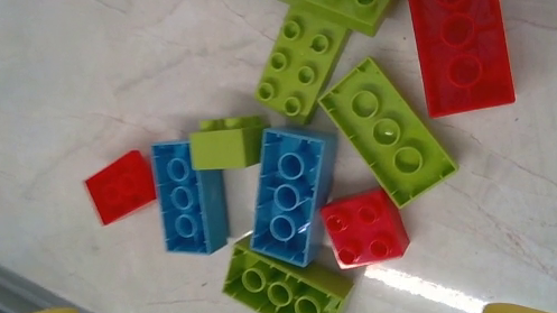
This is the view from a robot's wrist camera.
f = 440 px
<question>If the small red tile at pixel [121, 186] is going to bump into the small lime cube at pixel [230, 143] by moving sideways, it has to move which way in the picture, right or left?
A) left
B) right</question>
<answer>B)</answer>
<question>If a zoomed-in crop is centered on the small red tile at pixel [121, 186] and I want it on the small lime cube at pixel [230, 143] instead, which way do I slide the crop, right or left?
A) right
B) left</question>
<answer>A)</answer>
